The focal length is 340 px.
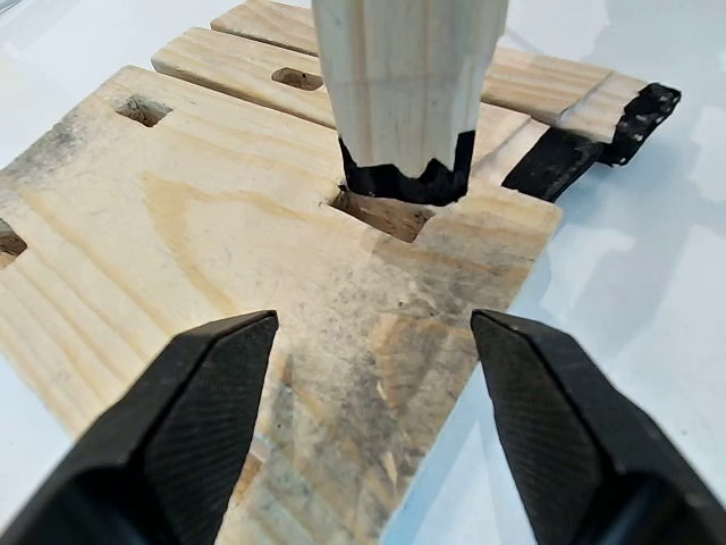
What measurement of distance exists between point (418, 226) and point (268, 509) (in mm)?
102

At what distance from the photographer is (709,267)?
130 mm

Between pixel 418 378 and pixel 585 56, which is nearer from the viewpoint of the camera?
pixel 418 378

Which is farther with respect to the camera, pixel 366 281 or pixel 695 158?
pixel 695 158

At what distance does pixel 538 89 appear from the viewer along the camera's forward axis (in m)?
0.151

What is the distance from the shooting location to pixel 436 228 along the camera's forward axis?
0.410 feet

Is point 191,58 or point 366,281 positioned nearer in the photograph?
point 366,281

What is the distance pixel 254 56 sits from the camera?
0.603 ft

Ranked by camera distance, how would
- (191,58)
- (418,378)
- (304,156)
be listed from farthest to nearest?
(191,58) > (304,156) > (418,378)

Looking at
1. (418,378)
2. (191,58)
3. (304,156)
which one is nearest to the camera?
(418,378)

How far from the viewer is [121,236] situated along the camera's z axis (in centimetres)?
13.0

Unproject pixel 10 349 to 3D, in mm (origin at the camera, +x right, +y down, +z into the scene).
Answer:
(-131, 20, 124)

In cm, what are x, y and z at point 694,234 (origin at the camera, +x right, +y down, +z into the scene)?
(13.0, -2.4, 13.7)

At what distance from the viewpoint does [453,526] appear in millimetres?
106

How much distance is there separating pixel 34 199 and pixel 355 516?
0.177 metres

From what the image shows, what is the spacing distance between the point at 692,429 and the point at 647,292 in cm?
4.9

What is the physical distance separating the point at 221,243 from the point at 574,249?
138 mm

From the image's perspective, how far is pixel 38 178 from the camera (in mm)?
149

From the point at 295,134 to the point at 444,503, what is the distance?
0.484 feet

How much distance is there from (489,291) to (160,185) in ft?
0.437

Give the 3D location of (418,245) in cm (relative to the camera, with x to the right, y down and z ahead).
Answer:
(1.6, -1.6, 11.3)

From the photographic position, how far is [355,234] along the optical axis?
118mm

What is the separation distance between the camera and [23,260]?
132 millimetres
